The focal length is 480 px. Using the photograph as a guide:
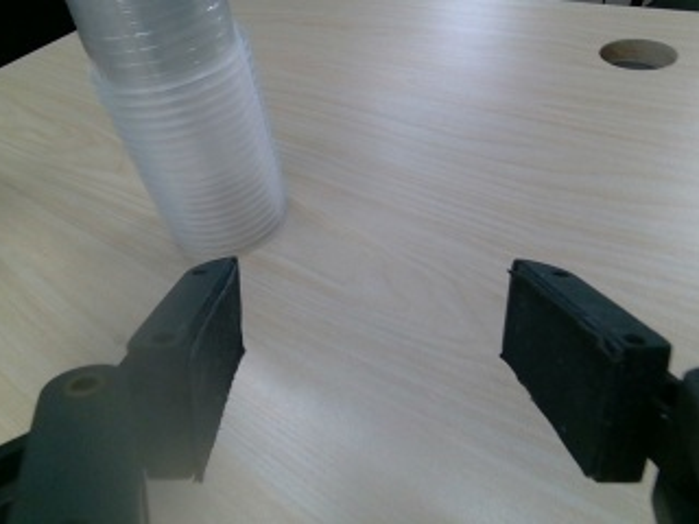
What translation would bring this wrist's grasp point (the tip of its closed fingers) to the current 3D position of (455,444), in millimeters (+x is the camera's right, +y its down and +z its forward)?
(34, 60, 61)

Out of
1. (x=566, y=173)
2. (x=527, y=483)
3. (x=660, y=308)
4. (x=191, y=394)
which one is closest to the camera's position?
(x=191, y=394)

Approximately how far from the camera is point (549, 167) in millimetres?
274

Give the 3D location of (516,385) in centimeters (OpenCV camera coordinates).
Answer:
(6.5, 4.8, 18.7)

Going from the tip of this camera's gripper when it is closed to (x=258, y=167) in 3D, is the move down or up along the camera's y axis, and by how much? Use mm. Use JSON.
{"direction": "up", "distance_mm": 53}

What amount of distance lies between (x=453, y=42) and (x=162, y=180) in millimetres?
288

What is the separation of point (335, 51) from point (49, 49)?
331 millimetres

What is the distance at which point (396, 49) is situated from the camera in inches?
15.75

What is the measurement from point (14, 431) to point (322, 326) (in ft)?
0.452

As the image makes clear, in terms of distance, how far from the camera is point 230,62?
0.646ft

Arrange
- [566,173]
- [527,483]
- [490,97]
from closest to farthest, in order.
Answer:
[527,483] < [566,173] < [490,97]

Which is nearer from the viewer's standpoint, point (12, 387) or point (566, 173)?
point (12, 387)

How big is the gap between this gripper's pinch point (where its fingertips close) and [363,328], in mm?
102

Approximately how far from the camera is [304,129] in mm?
328

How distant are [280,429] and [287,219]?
0.122 meters

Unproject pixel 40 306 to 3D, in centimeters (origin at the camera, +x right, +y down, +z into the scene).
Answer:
(-16.2, 2.3, 24.1)

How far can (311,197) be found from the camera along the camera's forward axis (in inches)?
10.92

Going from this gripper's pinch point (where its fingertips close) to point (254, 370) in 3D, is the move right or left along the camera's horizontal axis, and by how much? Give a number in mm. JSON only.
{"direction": "left", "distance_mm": 45}

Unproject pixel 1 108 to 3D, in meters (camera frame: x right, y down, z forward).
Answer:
(-0.317, -0.140, 0.417)

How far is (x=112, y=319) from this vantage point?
0.754 ft

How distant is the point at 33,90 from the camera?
43.1 centimetres

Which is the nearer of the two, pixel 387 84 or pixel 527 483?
pixel 527 483

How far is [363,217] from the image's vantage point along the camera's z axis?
0.261 metres

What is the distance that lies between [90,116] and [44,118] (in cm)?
4.6

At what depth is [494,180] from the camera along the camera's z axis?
0.889ft

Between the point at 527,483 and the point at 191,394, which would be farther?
the point at 527,483
